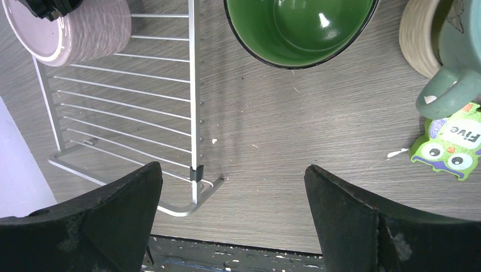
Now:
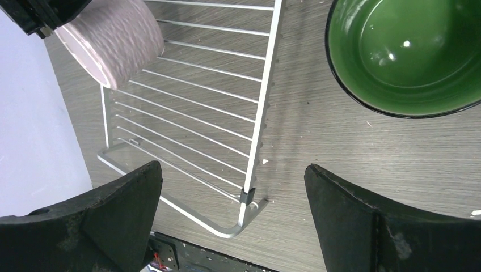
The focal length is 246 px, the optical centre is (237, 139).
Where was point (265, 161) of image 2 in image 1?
[214, 140]
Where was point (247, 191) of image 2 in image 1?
[194, 169]
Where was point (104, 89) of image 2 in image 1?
[46, 90]
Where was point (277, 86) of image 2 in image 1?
[213, 67]
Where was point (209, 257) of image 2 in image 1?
[180, 246]
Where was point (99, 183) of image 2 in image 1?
[61, 193]
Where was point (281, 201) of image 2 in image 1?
[234, 177]
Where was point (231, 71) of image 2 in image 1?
[170, 58]
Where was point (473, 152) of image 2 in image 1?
[379, 102]
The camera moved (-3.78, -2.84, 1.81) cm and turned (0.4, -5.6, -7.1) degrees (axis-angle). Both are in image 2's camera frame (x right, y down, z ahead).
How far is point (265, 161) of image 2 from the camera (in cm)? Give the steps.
Match in image 1: (214, 140)
Lens distortion: small
With the camera's turn undone = (214, 140) rotated by (-0.4, 5.6, 7.1) degrees = (238, 140)
Shift in x = 238 - 265 = -27 px
Pixels from centre = 238 - 237 = 1 px
Depth = (focal length * move right - pixels from centre * move ahead) / shift = (246 * (-3.78) - 1 * 1.81) / (-27) = (-929.88 - 1.81) / (-27) = -931.69 / (-27) = 34.5 cm
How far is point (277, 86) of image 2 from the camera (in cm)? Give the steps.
Match in image 1: (213, 67)
Lens distortion: small
With the camera's turn undone = (213, 67) rotated by (-0.4, 5.6, 7.1) degrees = (246, 68)
Shift in x = 246 - 277 = -31 px
Pixels from centre = 246 - 237 = 9 px
Depth = (focal length * move right - pixels from centre * move ahead) / shift = (246 * (-3.78) - 9 * 1.81) / (-31) = (-929.88 - 16.29) / (-31) = -946.17 / (-31) = 30.5 cm
